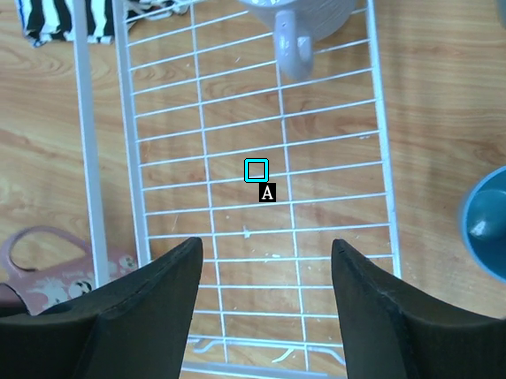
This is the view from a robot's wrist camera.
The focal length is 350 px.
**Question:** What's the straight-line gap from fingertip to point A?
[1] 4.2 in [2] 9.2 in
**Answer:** 2

